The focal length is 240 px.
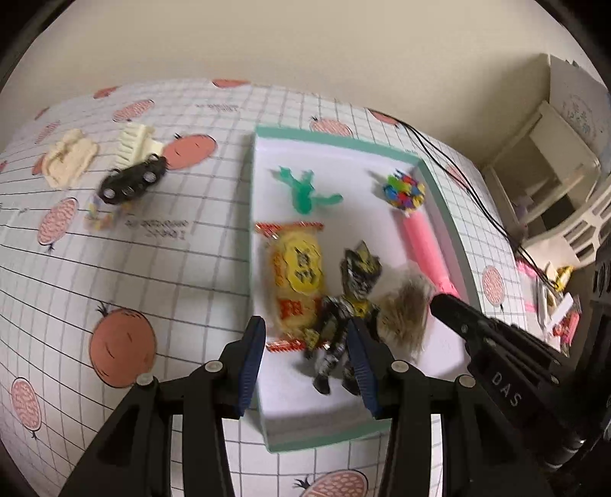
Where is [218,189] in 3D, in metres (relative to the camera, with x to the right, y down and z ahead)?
(-0.085, -0.073, 0.214)

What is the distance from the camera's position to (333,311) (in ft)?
0.495

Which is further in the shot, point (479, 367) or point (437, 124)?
point (437, 124)

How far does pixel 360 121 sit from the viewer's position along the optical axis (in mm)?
336

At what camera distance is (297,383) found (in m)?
0.161

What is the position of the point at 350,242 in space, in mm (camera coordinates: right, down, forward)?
(44, -20, 222)

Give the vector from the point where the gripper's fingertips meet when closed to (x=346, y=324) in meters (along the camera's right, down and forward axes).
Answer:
(0.027, 0.004, 0.012)

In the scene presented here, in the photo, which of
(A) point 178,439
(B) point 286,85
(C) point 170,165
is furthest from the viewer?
(B) point 286,85

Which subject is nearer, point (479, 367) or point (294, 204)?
point (479, 367)

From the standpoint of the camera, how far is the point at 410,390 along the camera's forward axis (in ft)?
0.210

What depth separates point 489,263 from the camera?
282mm

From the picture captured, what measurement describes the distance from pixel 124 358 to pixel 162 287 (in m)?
0.069

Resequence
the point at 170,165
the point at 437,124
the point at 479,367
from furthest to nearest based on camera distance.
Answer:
1. the point at 437,124
2. the point at 170,165
3. the point at 479,367

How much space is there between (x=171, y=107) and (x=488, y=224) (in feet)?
1.857

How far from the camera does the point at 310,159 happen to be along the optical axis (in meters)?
0.256

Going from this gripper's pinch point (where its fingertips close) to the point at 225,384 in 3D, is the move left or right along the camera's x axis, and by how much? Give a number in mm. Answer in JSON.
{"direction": "left", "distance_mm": 26}

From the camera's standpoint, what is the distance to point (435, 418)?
170 mm

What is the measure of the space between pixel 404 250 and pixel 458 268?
0.074 m

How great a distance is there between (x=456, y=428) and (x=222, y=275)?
7.10 inches

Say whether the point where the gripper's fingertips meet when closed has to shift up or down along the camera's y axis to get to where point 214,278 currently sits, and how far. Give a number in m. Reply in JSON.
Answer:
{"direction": "up", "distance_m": 0.022}

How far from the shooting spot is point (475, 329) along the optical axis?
0.364ft

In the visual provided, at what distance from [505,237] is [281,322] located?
458 mm

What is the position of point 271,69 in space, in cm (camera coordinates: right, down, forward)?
(-6.2, -36.0, 32.5)

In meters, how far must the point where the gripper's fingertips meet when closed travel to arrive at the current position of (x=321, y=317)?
0.027

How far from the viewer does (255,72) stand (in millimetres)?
326

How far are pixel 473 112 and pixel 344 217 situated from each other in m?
0.469

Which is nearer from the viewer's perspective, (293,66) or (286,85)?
(293,66)
